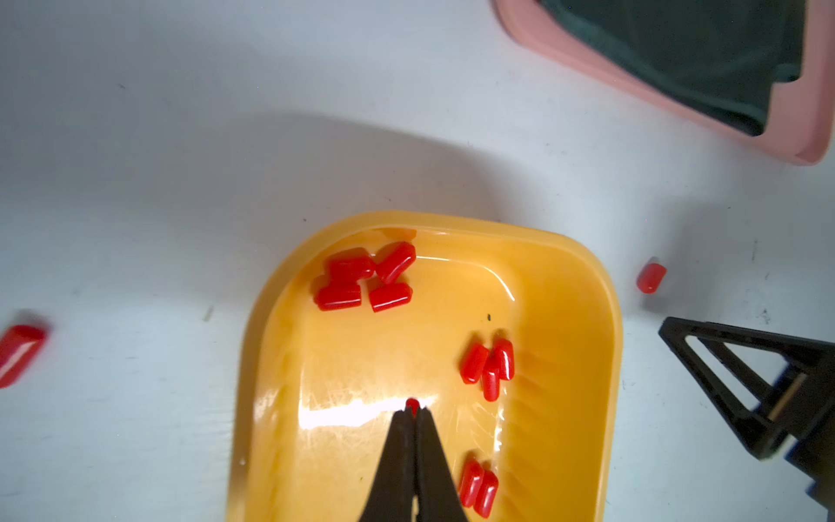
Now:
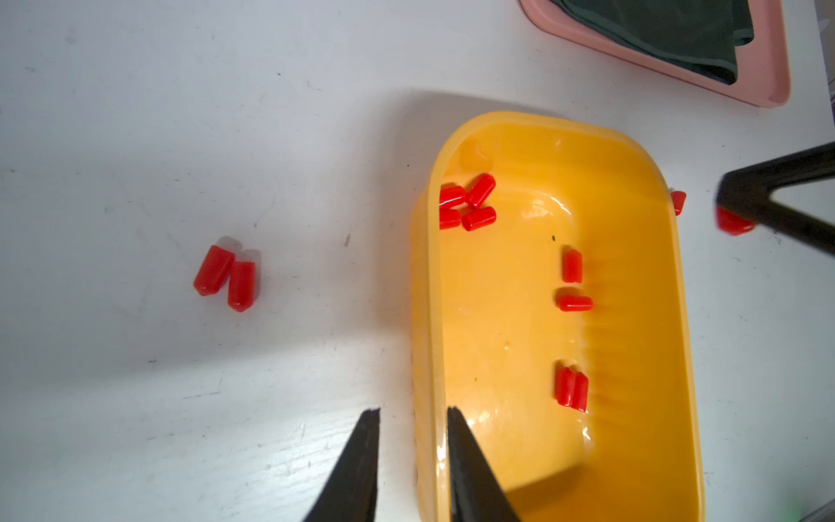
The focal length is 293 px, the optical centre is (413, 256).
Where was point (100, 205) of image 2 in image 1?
out of view
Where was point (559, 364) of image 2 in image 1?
[469, 456]
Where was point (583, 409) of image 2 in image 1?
[485, 511]
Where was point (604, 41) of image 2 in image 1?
[603, 67]
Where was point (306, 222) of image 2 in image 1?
[151, 290]
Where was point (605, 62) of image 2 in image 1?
[600, 93]
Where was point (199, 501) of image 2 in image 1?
out of view
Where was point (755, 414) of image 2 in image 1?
[692, 506]
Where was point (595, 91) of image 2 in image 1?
[579, 131]
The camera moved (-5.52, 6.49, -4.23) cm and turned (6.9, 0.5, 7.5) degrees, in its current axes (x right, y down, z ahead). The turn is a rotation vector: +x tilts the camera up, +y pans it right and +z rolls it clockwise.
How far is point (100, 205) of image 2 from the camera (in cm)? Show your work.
Same point in image 1: out of view, so can't triangulate
Estimated depth ≈ 14.3 cm
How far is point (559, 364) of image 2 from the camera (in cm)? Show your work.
Same point in image 1: (469, 456)
Lens distortion: small, but non-square pixels can throw off triangulation
Estimated depth ≈ 21.4 cm
